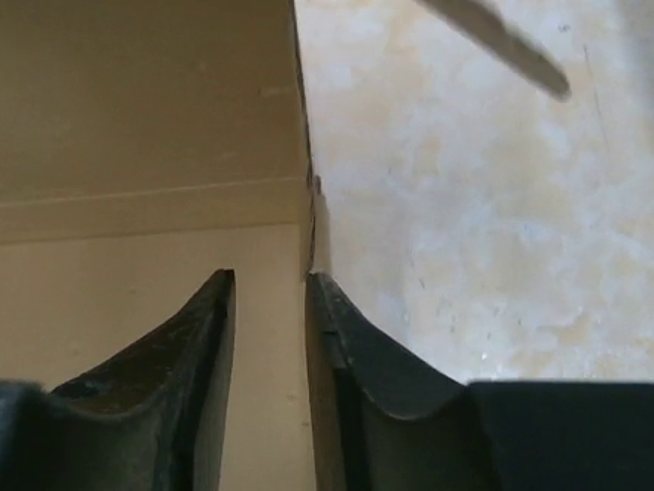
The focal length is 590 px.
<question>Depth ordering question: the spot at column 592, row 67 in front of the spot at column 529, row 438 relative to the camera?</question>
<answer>No.</answer>
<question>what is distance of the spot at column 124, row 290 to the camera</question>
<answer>Roughly 12.7 in.</answer>
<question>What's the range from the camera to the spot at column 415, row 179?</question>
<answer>Roughly 13.3 in.</answer>
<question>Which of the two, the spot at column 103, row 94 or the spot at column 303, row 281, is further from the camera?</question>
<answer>The spot at column 303, row 281.</answer>
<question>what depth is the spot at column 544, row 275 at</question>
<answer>Roughly 12.9 in.</answer>
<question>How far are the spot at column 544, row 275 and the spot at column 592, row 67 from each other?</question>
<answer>Roughly 5.0 in.</answer>
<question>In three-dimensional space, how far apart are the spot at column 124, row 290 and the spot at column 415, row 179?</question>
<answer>Roughly 7.0 in.</answer>
